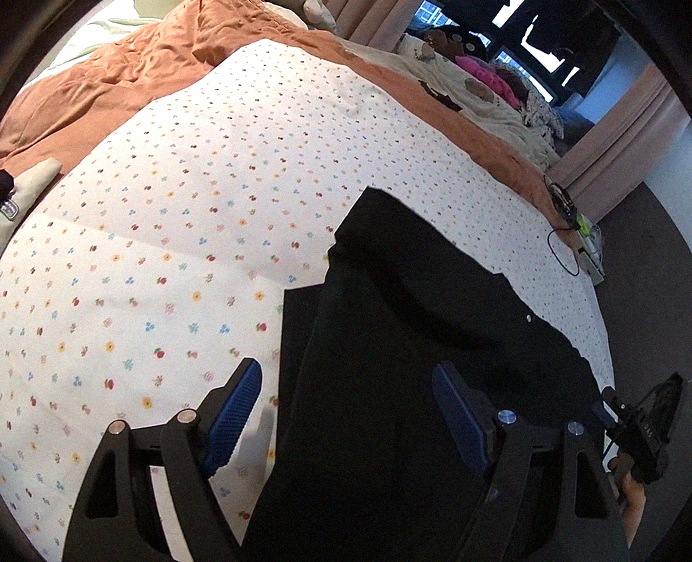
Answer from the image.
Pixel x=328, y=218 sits 0.279 m from the camera.
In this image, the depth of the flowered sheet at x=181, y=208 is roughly 0.210 m.
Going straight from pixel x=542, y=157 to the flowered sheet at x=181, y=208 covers 1.328 m.
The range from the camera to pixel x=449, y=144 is 0.516 m.
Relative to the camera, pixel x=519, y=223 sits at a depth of 0.526 m.
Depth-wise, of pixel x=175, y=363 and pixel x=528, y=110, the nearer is pixel x=175, y=363.
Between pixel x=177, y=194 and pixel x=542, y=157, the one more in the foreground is pixel x=177, y=194.
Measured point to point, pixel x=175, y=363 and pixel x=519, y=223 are 0.690 m apart.
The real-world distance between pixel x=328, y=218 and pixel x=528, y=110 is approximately 1.678 m.
